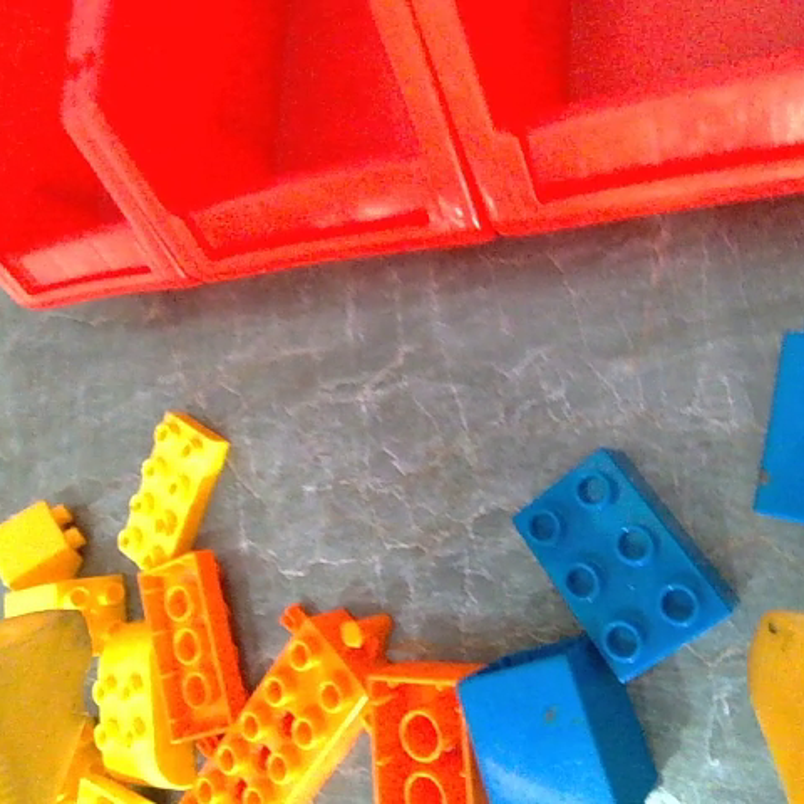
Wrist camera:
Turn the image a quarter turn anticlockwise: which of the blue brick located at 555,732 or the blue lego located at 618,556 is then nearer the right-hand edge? The blue brick
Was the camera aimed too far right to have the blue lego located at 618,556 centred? No
